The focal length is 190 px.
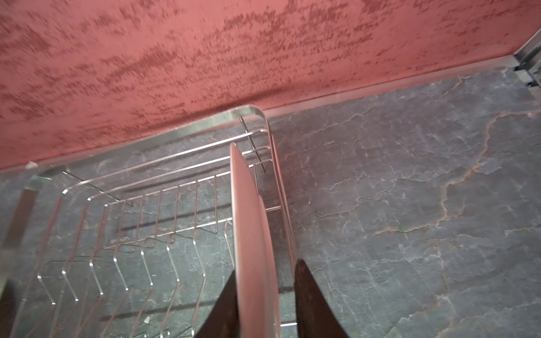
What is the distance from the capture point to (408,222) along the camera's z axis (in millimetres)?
219

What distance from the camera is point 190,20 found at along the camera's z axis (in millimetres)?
209

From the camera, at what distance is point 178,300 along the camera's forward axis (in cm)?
24.7

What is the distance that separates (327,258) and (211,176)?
0.200m

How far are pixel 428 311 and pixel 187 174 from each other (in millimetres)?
343

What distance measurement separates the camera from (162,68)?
259 millimetres

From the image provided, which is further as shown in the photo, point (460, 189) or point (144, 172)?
point (144, 172)

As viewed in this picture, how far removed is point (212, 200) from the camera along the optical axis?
28.9cm

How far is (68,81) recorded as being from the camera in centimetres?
26.7

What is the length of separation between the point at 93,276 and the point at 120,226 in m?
0.073

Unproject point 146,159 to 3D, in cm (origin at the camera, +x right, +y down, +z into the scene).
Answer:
(-22.5, -0.9, 35.3)

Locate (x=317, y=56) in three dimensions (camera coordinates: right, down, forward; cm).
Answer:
(6.9, -13.9, 26.3)

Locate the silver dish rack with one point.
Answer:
[257, 110]

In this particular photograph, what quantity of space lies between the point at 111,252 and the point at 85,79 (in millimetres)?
243

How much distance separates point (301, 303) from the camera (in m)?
0.069

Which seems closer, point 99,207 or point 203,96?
point 203,96

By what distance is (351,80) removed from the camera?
30.7cm

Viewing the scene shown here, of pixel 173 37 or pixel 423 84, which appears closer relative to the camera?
pixel 173 37
